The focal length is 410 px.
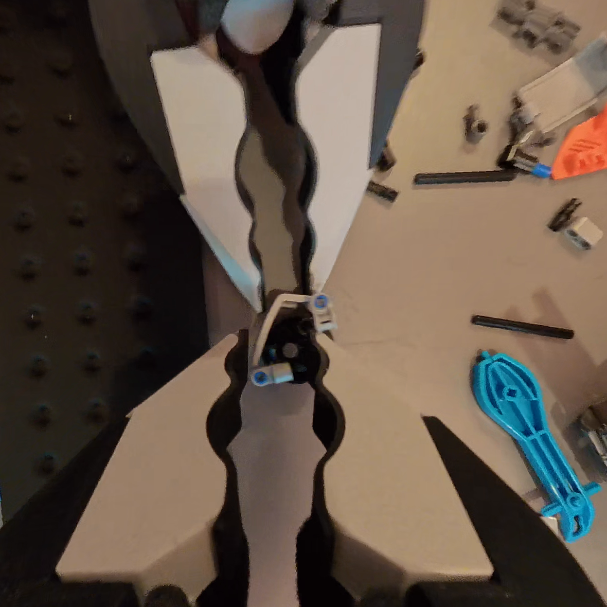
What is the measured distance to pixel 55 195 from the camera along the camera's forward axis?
0.186 m

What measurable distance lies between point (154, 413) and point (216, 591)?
13.1 centimetres

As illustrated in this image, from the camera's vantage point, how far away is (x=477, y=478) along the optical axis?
0.076m

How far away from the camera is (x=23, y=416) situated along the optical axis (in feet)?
0.550

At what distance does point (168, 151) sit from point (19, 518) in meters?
0.119

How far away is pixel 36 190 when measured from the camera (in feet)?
0.609

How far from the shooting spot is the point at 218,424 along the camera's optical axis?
0.092m

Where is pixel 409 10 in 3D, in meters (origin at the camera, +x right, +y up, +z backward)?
(0.029, 0.080, -0.138)

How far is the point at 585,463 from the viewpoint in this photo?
19.7cm

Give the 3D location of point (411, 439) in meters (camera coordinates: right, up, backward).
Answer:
(0.023, -0.030, -0.085)

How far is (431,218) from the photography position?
0.706 feet

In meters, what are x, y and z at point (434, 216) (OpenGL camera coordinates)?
(0.062, 0.037, -0.216)

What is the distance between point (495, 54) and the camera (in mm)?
231

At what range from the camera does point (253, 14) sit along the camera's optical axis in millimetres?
150
